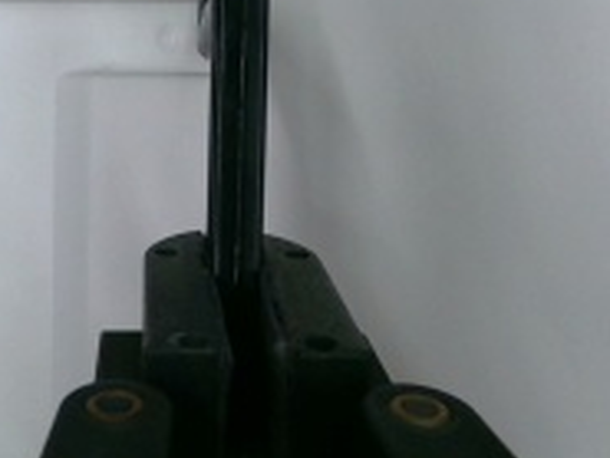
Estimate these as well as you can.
Q: Measure the straight-line distance from the thin handle bar at 239,90 to the point at 361,357. (in mm) Tell me briefly.
A: Just about 36 mm.
Q: So how far is the point at 324,337 from the point at 239,255 (mm)? Tell me briefly.
A: Close to 18 mm.
Q: I want to know how far the thin handle bar at 239,90 is from the camera. (in mm) Tell me briefly.
A: About 90 mm from the camera.
Q: Hey, which is nearer the camera, the point at 361,357 or the point at 529,225? Tell me briefly.
A: It looks like the point at 361,357 is nearer.
Q: Need the closer of the point at 324,337 and the point at 463,163 to the camera. Tell me briefly.
A: The point at 324,337 is closer to the camera.
Q: Give me the depth of the point at 397,90. (in mm) Tell me briefly.
A: Roughly 170 mm.
Q: Looking at this photo, what's the depth of the point at 239,255 (mm)? Tell me briefly.
A: It's roughly 93 mm from the lens.
Q: Kindly provide the distance between the point at 397,90 and the point at 463,163. (in mm) Tell me briefly.
A: Approximately 22 mm.
